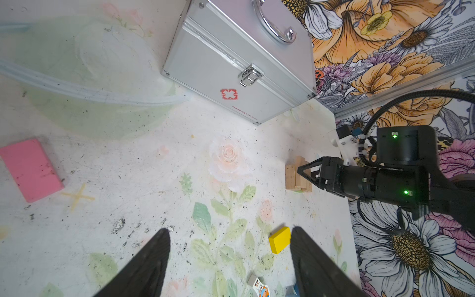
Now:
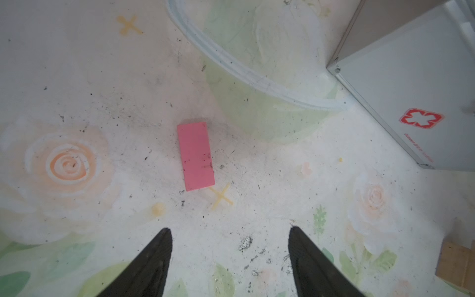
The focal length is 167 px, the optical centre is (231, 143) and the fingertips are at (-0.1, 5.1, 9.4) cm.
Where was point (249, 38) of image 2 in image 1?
[74, 61]
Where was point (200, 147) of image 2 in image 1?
[35, 161]
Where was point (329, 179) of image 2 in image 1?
[187, 152]
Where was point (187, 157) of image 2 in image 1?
[19, 173]
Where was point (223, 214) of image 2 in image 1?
[85, 210]
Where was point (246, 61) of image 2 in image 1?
[76, 81]
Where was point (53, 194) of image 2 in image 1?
out of view
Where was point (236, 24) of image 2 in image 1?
[55, 52]
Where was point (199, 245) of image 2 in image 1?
[64, 245]
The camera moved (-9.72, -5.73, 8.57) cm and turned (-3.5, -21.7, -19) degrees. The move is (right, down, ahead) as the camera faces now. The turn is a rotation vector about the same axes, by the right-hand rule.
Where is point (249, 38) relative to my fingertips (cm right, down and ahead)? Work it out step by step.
In image 1: (74, 61)
Lens distortion: small
Corrected for the turn = (74, 61) rotated by (3.5, 21.7, 19) degrees = (189, 36)
Disparity in x = 189 - 249 = -60 px
Pixels from centre = 189 - 231 = -42 px
Depth = (focal length · move right - pixels from centre · move ahead) / disparity = (167 · (-9.72) - (-42) · 8.57) / (-60) = (-1623.24 - (-359.94)) / (-60) = -1263.3 / (-60) = 21.1 cm
Right of the camera ≈ 2.2 cm
Down from the camera ≈ -12.4 cm
From the fingertips = (right, down, depth) - fingertips = (2.2, -12.4, 21.1) - (-0.1, 5.1, 9.4) = (2.3, -17.5, 11.7) cm
Between the fingers? no
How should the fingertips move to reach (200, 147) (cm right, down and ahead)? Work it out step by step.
In image 1: (35, 161)
Lens distortion: small
Corrected for the turn = (35, 161) rotated by (3.5, 21.7, 19) degrees = (146, 108)
Disparity in x = 146 - 200 = -54 px
Pixels from centre = 146 - 231 = -85 px
Depth = (focal length · move right - pixels from centre · move ahead) / disparity = (167 · (-9.72) - (-85) · 8.57) / (-54) = (-1623.24 - (-728.45)) / (-54) = -894.79 / (-54) = 16.6 cm
Right of the camera = (x - centre x) · depth / focal length = (200 - 231) · 16.6 / 167 = -3.1 cm
Down from the camera = (y - centre y) · depth / focal length = (147 - 143) · 16.6 / 167 = 0.4 cm
From the fingertips = (right, down, depth) - fingertips = (-3.1, 0.4, 16.6) - (-0.1, 5.1, 9.4) = (-3.0, -4.7, 7.2) cm
Between the fingers? no
